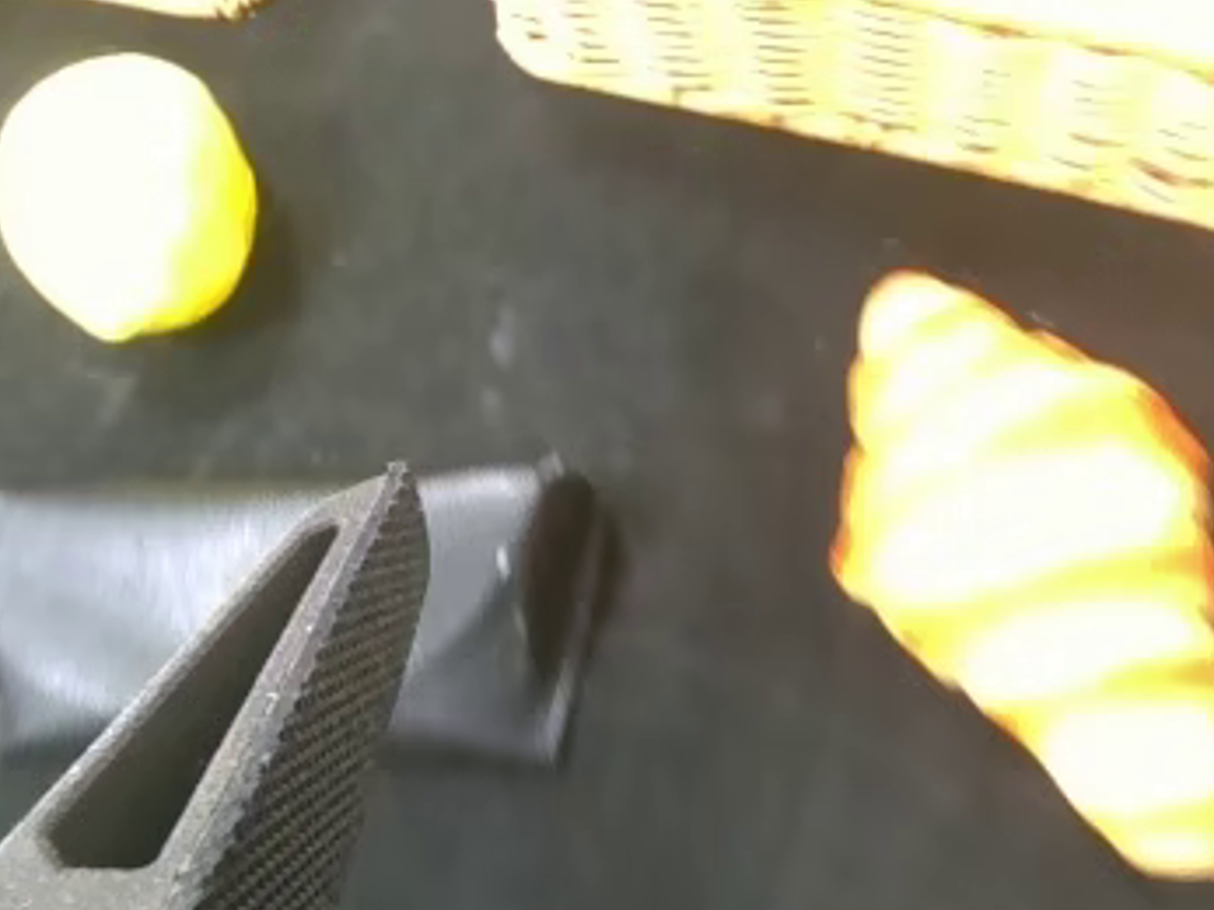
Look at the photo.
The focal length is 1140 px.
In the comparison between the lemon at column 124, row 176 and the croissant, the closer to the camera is the croissant.
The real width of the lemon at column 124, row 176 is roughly 6.8 cm.
